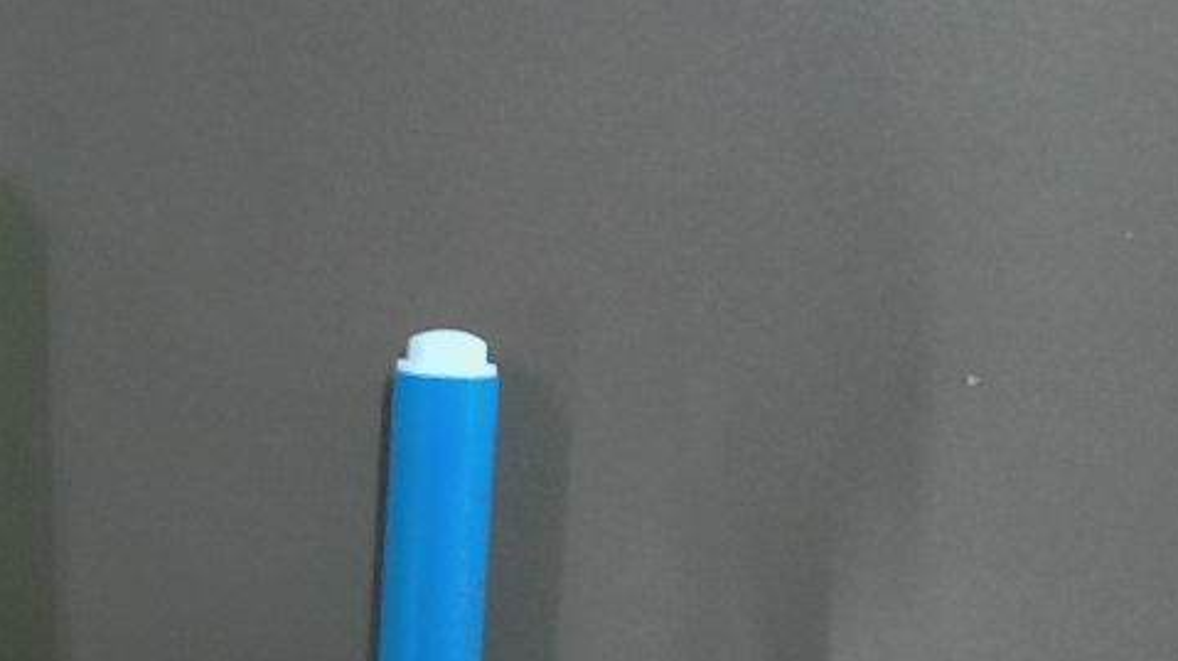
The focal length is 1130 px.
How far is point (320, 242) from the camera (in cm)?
18.1
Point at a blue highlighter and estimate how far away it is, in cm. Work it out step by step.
Position in the image: (446, 382)
Endpoints: (382, 612), (482, 618)
Span in pixels = √((482 − 382)² + (618 − 612)²) = 100 px
Physical span ≈ 1.5 cm
Distance = focal length × physical span ÷ span in pixels = 1130 × 1.5 ÷ 100 = 16.9 cm
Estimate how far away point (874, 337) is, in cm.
17.9
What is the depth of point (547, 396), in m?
0.180
